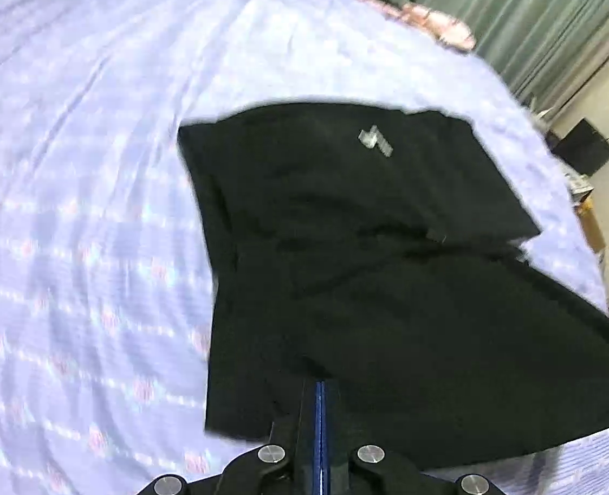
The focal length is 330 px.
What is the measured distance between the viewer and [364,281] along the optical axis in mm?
284

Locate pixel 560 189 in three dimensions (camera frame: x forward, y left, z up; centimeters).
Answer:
(63.5, -62.1, 17.4)

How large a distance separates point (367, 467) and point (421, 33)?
49.58 inches

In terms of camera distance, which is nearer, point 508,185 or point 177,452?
point 177,452

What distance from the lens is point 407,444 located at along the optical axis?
20.6 centimetres

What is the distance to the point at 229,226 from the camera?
0.940 ft

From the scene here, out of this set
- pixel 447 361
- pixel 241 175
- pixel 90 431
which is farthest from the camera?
pixel 241 175

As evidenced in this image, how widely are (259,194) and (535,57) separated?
2.36 meters

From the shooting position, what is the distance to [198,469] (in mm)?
187

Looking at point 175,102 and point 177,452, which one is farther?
point 175,102

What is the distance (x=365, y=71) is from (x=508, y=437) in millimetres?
596

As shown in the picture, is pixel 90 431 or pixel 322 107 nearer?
pixel 90 431

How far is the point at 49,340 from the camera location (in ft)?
0.69

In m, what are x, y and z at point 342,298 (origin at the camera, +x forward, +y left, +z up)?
(0.269, -0.031, -0.042)

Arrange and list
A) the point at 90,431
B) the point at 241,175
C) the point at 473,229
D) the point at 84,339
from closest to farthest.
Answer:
1. the point at 90,431
2. the point at 84,339
3. the point at 241,175
4. the point at 473,229

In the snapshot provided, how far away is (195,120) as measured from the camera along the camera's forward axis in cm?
36.9

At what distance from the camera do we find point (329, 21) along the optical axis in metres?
0.71

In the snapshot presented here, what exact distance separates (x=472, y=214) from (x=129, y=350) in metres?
0.41

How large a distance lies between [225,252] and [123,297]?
93mm

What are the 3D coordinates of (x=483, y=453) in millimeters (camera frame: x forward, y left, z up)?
(194, -141, -155)

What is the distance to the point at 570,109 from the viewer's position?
177.2 cm

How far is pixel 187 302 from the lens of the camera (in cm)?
25.2

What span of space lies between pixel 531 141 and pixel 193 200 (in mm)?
869
